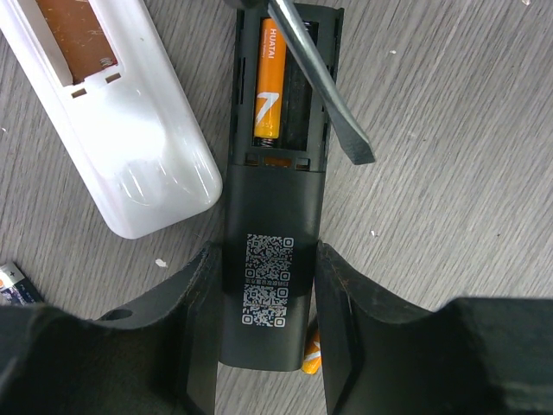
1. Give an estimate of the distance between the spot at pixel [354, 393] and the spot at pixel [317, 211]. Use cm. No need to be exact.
8 cm
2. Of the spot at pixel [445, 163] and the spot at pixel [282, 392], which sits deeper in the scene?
the spot at pixel [282, 392]
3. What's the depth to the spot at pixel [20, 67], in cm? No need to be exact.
13 cm
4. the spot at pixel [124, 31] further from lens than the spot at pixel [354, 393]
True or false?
true
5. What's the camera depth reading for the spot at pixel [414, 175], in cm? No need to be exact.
15 cm
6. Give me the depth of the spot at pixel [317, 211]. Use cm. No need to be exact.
14 cm
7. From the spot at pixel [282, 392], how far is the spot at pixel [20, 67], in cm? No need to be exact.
19 cm
